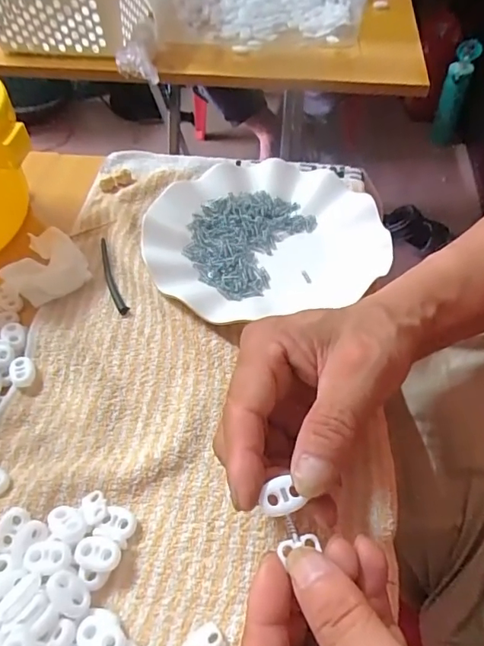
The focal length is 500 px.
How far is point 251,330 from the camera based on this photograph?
242 mm

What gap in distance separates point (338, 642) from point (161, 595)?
10.7 centimetres

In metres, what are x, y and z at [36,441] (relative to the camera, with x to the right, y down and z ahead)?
(-0.122, 0.070, 0.295)

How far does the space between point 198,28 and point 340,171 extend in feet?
1.406

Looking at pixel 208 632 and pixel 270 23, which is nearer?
pixel 208 632

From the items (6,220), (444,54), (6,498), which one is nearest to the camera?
(6,498)

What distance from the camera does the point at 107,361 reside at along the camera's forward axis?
1.087 feet

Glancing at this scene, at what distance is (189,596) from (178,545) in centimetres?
2.5

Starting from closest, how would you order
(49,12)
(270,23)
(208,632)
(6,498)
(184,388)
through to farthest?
(208,632), (6,498), (184,388), (49,12), (270,23)

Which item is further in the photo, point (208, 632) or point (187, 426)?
point (187, 426)

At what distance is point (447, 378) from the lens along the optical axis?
35.9cm

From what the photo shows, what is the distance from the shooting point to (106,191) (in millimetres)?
453

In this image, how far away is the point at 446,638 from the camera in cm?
32.6

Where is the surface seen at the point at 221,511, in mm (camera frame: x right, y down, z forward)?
(-11, 102, 268)

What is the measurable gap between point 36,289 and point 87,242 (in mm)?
67

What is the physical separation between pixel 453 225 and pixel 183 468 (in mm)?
1304

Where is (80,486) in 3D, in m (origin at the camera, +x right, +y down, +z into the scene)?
(-0.089, 0.090, 0.272)

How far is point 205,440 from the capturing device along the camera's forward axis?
0.959ft

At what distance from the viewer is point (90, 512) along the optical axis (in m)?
0.260

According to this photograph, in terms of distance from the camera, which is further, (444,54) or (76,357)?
(444,54)

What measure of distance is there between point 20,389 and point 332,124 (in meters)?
1.231

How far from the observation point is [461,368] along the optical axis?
1.184 ft

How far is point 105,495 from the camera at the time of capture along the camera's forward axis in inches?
10.64
